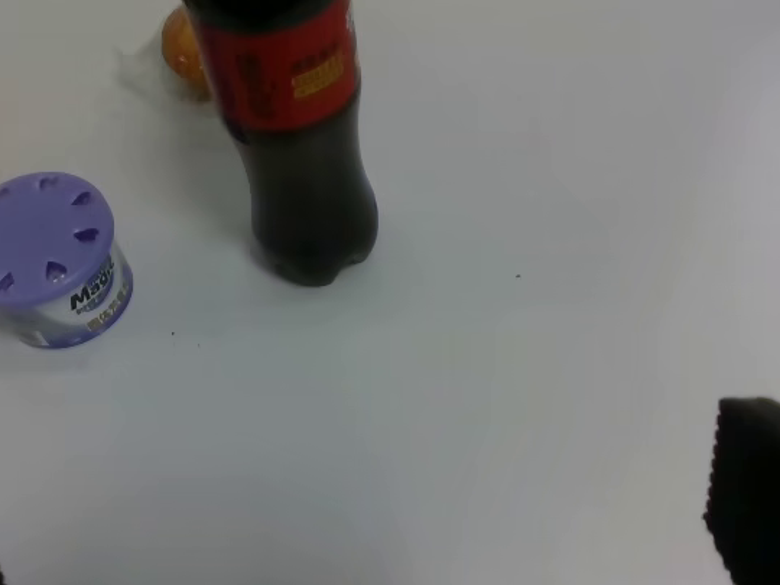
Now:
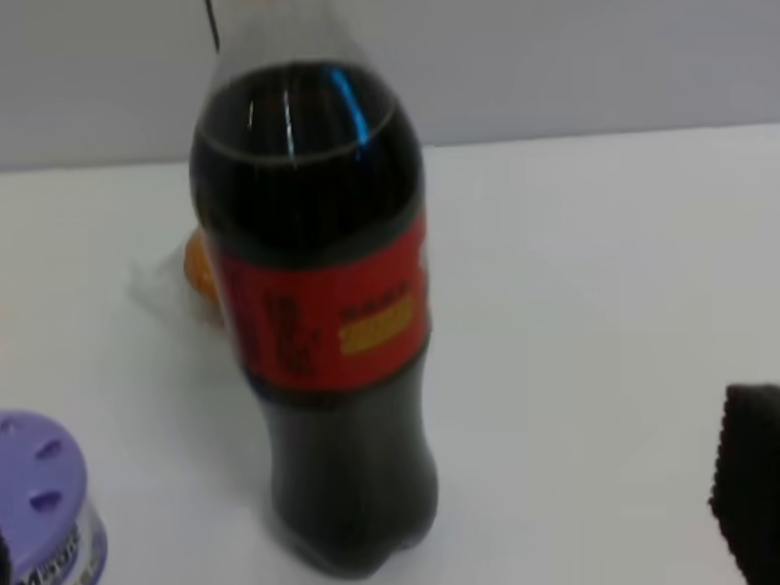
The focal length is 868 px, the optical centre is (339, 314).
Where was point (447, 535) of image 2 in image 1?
[387, 251]
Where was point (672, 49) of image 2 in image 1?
out of view
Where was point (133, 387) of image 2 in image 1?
[133, 158]
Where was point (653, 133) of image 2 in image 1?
out of view
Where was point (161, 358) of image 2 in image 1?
[152, 133]
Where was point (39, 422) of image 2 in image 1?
[70, 179]
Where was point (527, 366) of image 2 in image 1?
[452, 122]
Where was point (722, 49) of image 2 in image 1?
out of view
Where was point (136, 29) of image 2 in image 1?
out of view
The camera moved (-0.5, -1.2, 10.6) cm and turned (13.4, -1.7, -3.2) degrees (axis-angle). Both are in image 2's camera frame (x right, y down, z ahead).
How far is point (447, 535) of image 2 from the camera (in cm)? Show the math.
In image 1: (387, 251)
Lens distortion: small
Without the rotation = (387, 251) rotated by (-13.4, 1.7, 3.2) degrees = (411, 459)
Shift in y = 459 - 535 = -76 px
Pixels from centre = 459 - 314 = 145 px
Depth = (focal length * move down - pixels from centre * move ahead) / shift = (868 * (-1.2) - 145 * 10.6) / (-76) = (-1041.6 - 1537) / (-76) = -2578.6 / (-76) = 33.9 cm
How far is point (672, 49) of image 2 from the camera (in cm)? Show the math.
In image 1: out of view, so can't triangulate
Estimated depth ~ 51.4 cm
